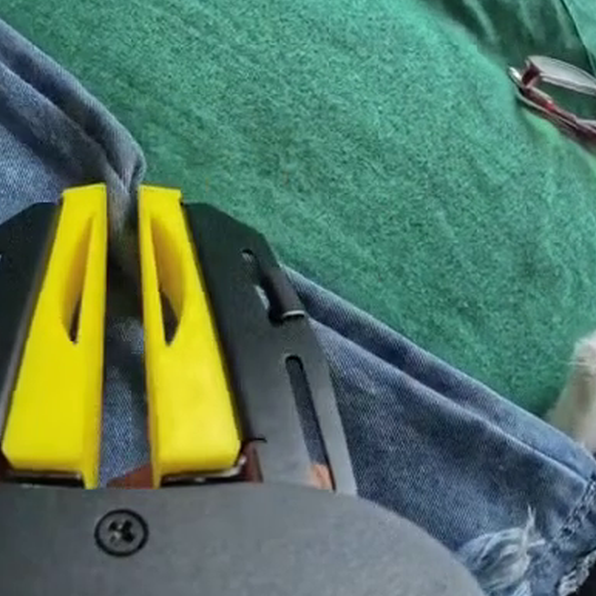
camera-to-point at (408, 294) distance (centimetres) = 24.5
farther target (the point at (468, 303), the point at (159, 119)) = point at (468, 303)
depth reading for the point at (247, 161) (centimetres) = 21.2
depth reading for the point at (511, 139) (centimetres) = 28.5
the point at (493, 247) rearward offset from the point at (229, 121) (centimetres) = 6.0
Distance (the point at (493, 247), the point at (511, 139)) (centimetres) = 8.1
